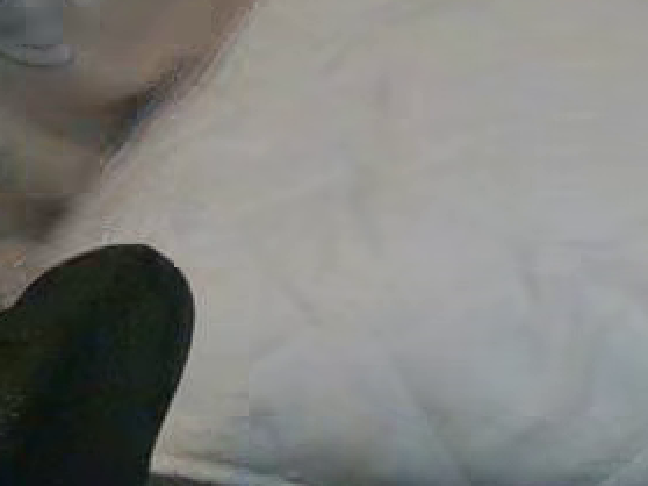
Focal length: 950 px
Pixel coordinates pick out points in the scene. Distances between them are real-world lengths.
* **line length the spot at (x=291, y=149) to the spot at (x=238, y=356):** 17.0 cm
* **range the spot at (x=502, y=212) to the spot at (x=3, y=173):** 26.7 cm
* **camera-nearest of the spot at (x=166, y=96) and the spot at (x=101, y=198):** the spot at (x=101, y=198)
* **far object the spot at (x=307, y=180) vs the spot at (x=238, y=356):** the spot at (x=307, y=180)
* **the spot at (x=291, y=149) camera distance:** 57.9 cm
